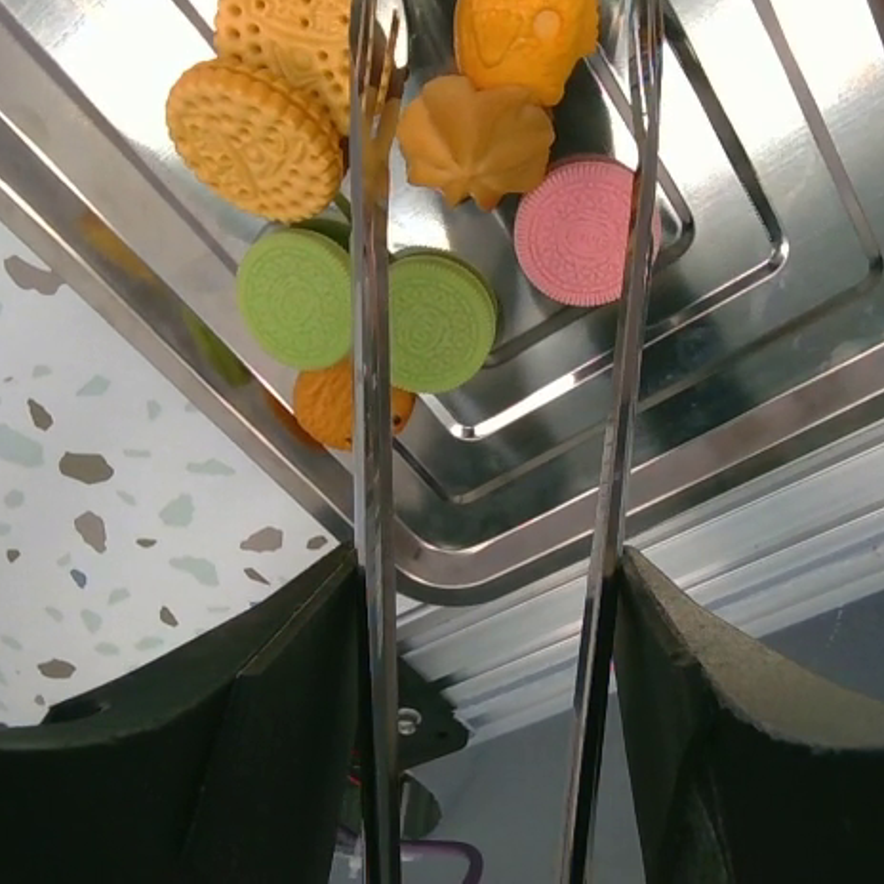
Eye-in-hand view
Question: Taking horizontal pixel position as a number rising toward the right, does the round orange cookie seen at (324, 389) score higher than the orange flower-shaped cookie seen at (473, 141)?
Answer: no

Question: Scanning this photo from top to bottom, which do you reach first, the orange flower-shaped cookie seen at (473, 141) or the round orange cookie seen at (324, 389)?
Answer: the orange flower-shaped cookie

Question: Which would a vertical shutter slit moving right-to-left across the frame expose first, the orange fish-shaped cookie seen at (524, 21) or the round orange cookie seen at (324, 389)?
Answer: the orange fish-shaped cookie

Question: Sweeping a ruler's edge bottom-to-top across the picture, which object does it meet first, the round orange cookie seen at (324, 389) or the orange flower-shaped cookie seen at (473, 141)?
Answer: the round orange cookie

